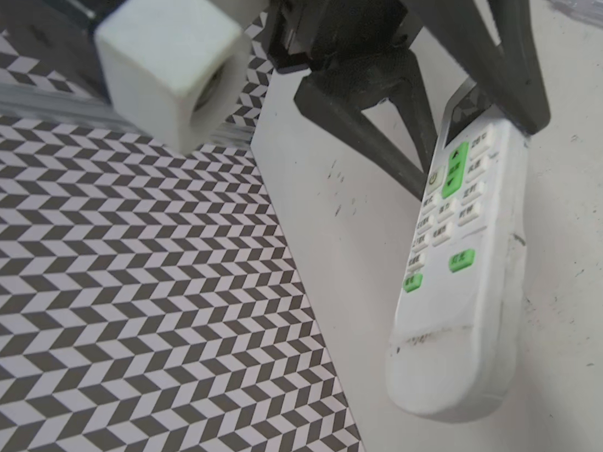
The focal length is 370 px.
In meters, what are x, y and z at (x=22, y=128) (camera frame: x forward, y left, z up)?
(0.700, 0.368, 0.121)

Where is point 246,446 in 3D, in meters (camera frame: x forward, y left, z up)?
(0.492, 0.066, -0.262)

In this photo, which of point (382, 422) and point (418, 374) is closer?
point (418, 374)

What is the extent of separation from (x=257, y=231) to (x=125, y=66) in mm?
602

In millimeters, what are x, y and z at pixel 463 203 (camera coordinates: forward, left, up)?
(122, -57, 8)

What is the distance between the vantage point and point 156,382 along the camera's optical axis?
1.703ft

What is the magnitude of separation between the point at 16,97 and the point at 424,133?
0.684 metres

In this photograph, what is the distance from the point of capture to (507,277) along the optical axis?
0.321 feet

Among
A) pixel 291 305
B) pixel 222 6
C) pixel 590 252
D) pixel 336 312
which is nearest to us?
pixel 222 6

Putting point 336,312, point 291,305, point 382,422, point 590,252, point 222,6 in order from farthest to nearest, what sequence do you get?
point 291,305, point 336,312, point 382,422, point 590,252, point 222,6

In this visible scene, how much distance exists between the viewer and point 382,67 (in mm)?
190

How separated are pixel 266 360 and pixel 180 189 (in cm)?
31.3

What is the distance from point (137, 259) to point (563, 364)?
0.562 m

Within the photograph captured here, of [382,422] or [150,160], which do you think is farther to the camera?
[150,160]

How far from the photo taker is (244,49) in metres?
0.120

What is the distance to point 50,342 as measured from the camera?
52.2 cm

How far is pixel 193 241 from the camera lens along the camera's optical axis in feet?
2.163

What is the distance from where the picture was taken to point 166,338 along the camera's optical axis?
55.5 centimetres

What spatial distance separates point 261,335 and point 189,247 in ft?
0.564

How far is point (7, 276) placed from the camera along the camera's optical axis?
55.6 cm

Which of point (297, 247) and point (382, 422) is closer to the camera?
point (382, 422)

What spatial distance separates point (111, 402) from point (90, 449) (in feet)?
0.150

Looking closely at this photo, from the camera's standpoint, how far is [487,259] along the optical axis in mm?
99
